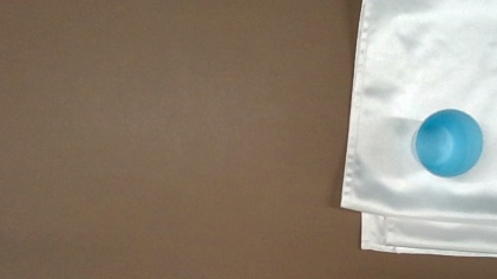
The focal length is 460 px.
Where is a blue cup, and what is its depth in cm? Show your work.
Pixel: (450, 137)
Edges: (425, 166), (473, 118)
Size in the image = √((473 − 425)² + (166 − 118)²) = 68 px
Actual size ≈ 7.8 cm
Depth = focal length × actual size / size in the image = 460 × 7.8 / 68 = 52.8 cm
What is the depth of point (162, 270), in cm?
62.5
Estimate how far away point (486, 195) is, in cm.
58.5
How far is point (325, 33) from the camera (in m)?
0.584
